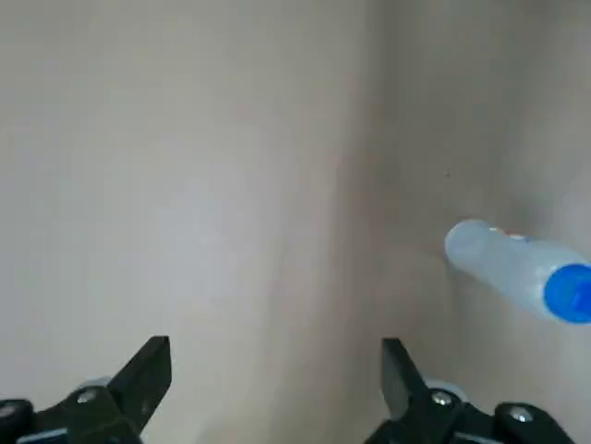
### What is the projected distance from the fingertips to the blue cap located at [567, 291] along the approach direction in inches?
7.8 inches

